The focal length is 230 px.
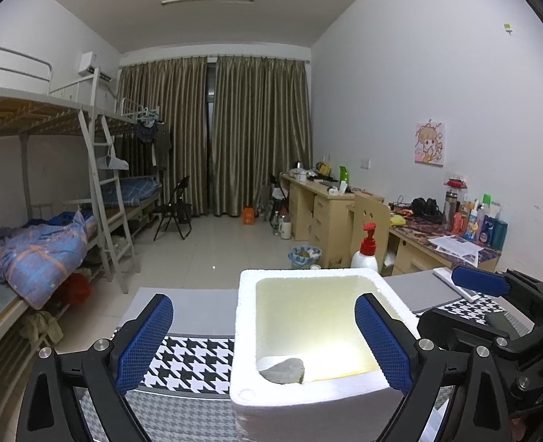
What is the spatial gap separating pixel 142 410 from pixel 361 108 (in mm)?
2734

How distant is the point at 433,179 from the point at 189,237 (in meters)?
2.731

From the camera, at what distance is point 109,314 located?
1.277 metres

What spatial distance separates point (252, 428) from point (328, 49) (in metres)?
3.852

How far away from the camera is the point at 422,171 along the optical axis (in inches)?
56.44

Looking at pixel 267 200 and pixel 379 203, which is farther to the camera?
pixel 267 200

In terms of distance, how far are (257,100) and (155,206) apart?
236.3 cm

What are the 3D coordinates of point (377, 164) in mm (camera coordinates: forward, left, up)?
(2020, -1019, 548)

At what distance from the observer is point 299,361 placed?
0.246 m

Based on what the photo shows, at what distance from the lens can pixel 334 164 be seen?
298.0 centimetres

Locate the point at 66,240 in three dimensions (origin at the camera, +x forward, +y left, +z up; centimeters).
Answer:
(95.6, 119.5, -10.3)

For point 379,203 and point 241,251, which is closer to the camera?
point 379,203

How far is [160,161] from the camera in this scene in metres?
3.148

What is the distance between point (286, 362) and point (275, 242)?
8.429 feet

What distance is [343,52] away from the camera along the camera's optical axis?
2312mm

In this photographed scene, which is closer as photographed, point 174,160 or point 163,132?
point 163,132

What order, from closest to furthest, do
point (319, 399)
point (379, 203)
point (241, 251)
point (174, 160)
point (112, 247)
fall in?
point (319, 399) < point (379, 203) < point (112, 247) < point (241, 251) < point (174, 160)

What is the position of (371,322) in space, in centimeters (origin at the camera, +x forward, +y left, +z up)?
(8.9, -4.5, -4.4)

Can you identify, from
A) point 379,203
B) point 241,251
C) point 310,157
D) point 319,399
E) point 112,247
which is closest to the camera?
point 319,399

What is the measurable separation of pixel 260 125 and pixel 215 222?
1.721 m

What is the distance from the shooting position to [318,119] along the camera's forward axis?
11.175 feet

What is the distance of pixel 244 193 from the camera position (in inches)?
151.16

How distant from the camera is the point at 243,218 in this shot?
137.45 inches
